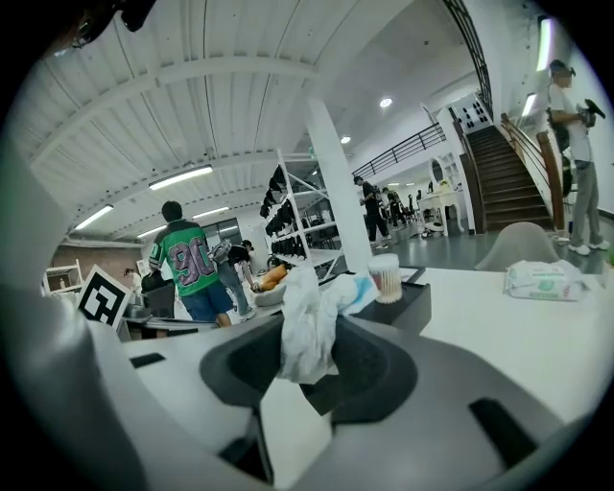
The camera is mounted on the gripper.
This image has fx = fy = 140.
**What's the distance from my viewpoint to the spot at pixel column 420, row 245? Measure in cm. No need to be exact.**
The depth is 230 centimetres.

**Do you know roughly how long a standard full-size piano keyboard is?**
A standard 88-key piano keyboard is about 1.2 metres long.

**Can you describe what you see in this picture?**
A fisheye view of a large white indoor space shows a gripper holding crumpled white material over a white table, with people, shelves and a staircase in the background.

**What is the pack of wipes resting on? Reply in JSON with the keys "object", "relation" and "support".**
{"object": "pack of wipes", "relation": "on", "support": "white table"}

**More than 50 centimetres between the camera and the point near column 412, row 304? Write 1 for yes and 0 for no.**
0

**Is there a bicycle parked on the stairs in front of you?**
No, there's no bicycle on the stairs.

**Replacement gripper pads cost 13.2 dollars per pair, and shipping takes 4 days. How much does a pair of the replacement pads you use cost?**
13.2 dollars

